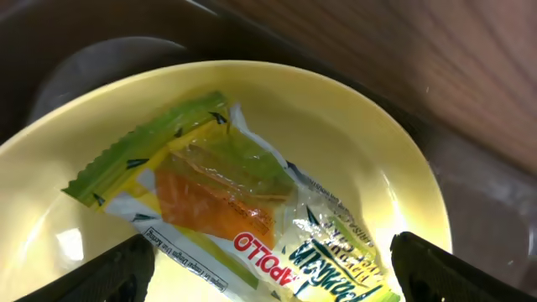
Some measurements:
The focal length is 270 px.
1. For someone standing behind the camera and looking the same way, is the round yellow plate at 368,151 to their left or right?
right
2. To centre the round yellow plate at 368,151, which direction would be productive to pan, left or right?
right
